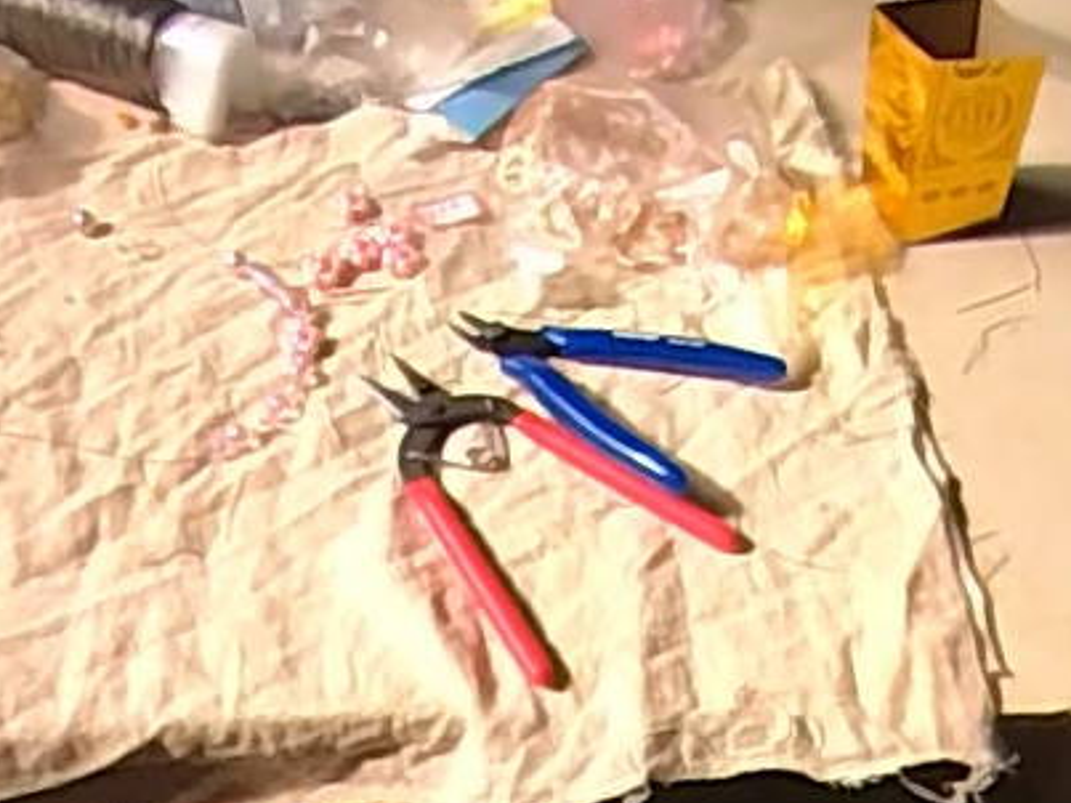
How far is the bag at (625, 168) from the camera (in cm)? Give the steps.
Opposite edges: (494, 178), (785, 180)
Physical size across the view ≈ 11.6 cm
Size in the image = √((785 − 494)² + (180 − 178)²) = 291 px
Focal length ≈ 1500 px
Depth = focal length × physical size / size in the image = 1500 × 11.6 / 291 = 59.8 cm
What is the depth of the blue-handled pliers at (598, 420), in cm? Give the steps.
Opposite edges: (463, 339), (791, 370)
Physical size across the view ≈ 12.3 cm
Size in the image = √((791 − 463)² + (370 − 339)²) = 329 px
Depth = focal length × physical size / size in the image = 1500 × 12.3 / 329 = 56.1 cm
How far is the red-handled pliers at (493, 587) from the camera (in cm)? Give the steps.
Opposite edges: (365, 380), (749, 547)
Physical size across the view ≈ 14.6 cm
Size in the image = √((749 − 365)² + (547 − 380)²) = 419 px
Depth = focal length × physical size / size in the image = 1500 × 14.6 / 419 = 52.3 cm
